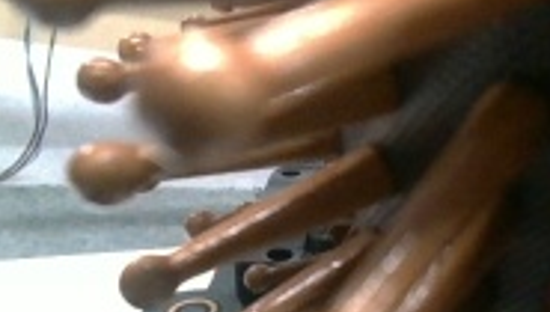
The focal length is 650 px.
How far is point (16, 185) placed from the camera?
157.9cm

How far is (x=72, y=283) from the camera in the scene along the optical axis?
1.273 feet

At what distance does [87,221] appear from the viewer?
152.3 cm

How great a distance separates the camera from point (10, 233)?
1.44 metres
